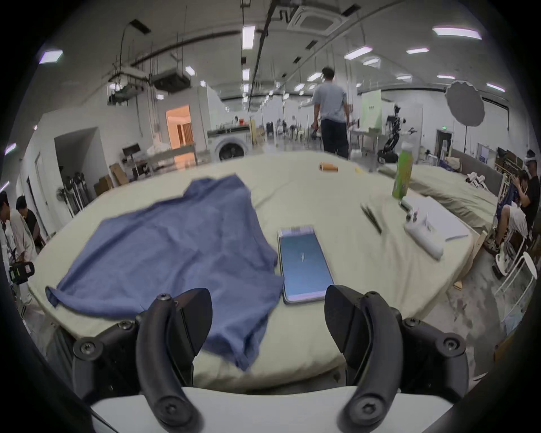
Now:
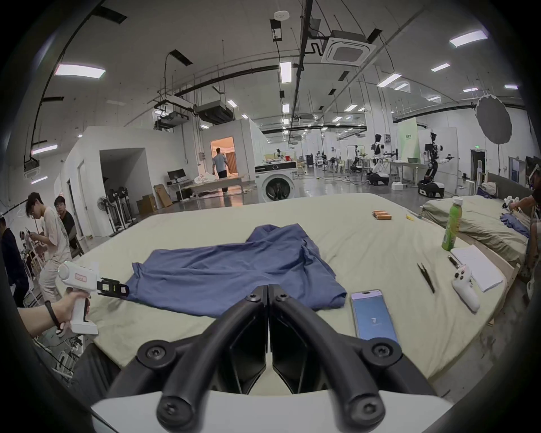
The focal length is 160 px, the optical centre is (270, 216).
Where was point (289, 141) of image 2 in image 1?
[249, 109]
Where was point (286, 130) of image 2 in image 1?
[245, 98]
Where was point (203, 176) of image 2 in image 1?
[156, 146]
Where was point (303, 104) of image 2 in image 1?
[265, 71]
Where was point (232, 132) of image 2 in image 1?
[188, 100]
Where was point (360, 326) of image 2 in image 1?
[285, 262]
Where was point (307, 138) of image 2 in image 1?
[268, 106]
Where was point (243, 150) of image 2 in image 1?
[199, 120]
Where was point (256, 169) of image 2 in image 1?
[209, 134]
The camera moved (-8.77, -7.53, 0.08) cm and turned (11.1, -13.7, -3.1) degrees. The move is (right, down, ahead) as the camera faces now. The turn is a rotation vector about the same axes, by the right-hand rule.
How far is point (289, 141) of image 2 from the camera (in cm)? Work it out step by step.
Same point in image 1: (249, 109)
Lens distortion: too large to triangulate
Depth by eye ≈ 767.1 cm
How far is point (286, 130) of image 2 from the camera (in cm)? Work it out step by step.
Same point in image 1: (245, 98)
Lens distortion: too large to triangulate
Depth by eye ≈ 757.0 cm
